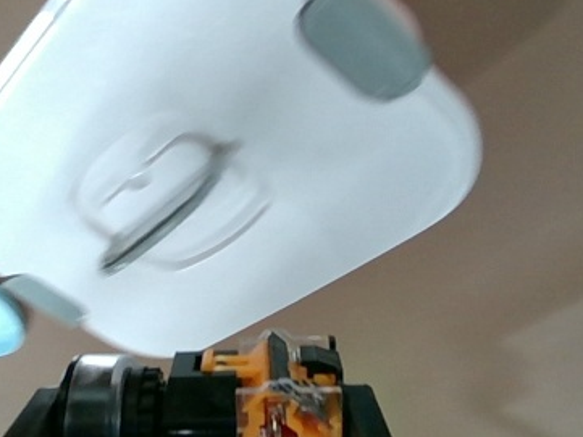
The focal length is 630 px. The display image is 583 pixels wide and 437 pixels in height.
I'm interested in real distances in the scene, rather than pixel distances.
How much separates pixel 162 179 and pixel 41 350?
1.828ft

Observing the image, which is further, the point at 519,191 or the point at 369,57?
the point at 519,191

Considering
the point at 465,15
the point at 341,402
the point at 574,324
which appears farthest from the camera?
the point at 574,324

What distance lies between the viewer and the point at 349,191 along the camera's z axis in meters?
0.349

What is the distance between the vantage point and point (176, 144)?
0.341m

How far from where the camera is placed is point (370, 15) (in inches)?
10.92

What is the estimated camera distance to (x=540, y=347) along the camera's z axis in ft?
2.238

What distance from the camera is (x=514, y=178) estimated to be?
53.1cm

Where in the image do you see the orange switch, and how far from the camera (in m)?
(281,431), 0.141 m

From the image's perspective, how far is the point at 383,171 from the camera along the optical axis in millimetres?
334

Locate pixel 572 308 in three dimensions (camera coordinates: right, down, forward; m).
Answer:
(0.273, 0.087, 0.635)

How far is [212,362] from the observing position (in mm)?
152

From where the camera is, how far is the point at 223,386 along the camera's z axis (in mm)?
144

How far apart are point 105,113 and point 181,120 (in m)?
0.042

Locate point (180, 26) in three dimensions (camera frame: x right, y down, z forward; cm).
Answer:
(-5.2, -9.0, 28.6)

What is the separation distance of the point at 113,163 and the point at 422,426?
0.615 m

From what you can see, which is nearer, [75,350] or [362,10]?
[362,10]
